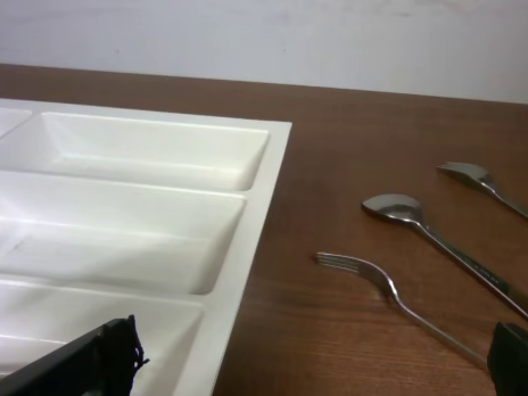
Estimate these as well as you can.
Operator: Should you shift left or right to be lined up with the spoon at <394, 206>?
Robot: Should be right.
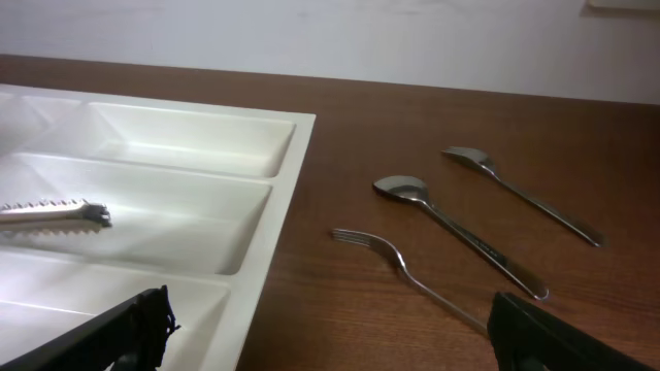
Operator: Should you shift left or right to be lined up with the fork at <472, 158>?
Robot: Should be right.
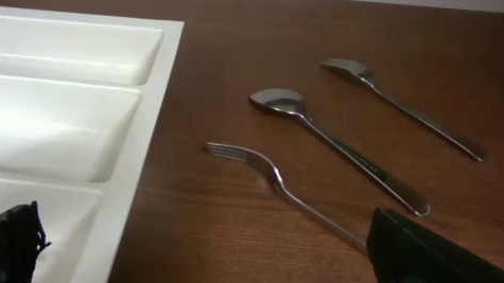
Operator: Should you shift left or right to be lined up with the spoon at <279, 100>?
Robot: Should be right.
